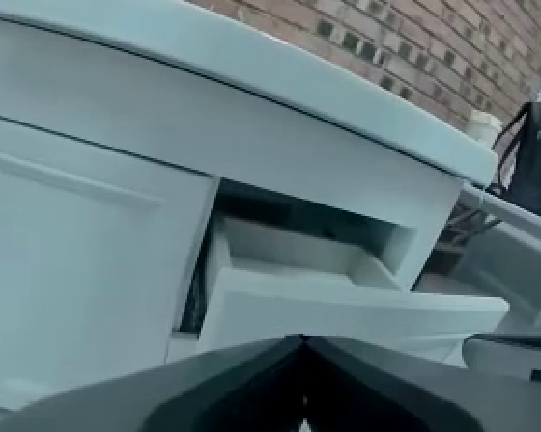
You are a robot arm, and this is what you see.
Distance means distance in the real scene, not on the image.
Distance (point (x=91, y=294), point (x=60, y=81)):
23 cm.
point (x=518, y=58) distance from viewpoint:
83 cm.
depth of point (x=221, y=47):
22 cm.
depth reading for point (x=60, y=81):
23 cm.
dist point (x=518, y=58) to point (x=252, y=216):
126 cm.
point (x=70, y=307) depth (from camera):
32 cm.
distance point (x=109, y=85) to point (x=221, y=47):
11 cm.
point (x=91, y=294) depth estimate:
32 cm.
